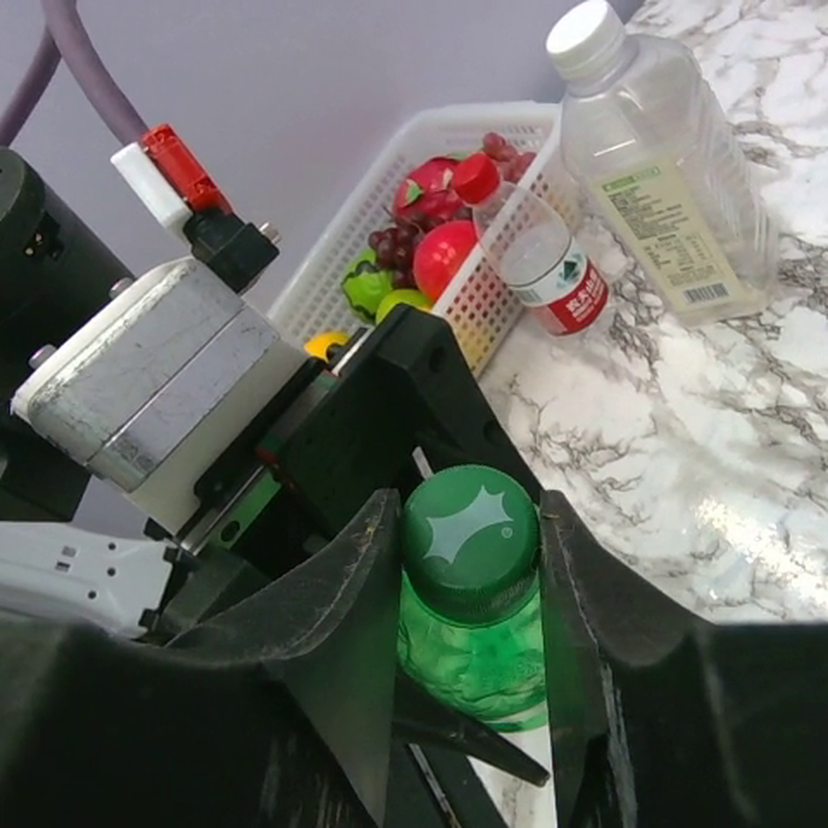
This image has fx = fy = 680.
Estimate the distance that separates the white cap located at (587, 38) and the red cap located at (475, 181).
0.128 m

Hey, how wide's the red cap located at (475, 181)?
0.032 m

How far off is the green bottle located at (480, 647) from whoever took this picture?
0.160 m

